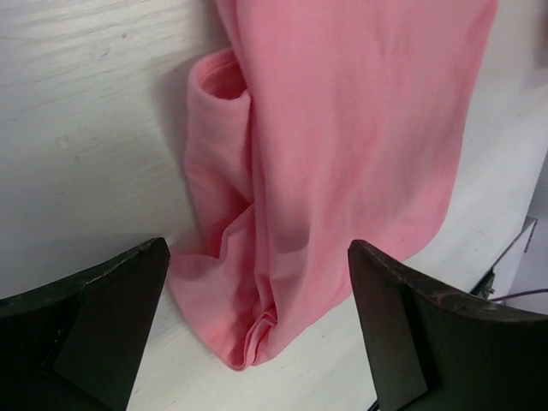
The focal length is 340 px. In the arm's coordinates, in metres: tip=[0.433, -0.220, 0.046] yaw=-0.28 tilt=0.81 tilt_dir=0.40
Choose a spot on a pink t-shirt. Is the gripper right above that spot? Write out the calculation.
Pink t-shirt: at (342, 154)
Going straight down, the gripper lands at: (236, 234)
Offset right in the image ≈ 0.059 m
Offset up in the image ≈ 0.031 m
Image right, in the arm's axes = (cos(yaw), sin(yaw)) = (cos(-0.28), sin(-0.28)) = (0.961, -0.276)
Image up, in the arm's axes = (-sin(yaw), cos(yaw)) = (0.276, 0.961)
Move = offset right * image right + offset up * image up = 0.059 * (0.961, -0.276) + 0.031 * (0.276, 0.961) = (0.065, 0.014) m
Target = tip + move = (0.433, -0.220) + (0.065, 0.014) = (0.498, -0.206) m
Length of the move = sqrt(0.065^2 + 0.014^2) = 0.066 m
Lined up (within 0.02 m)? 0.066 >= 0.02, so no
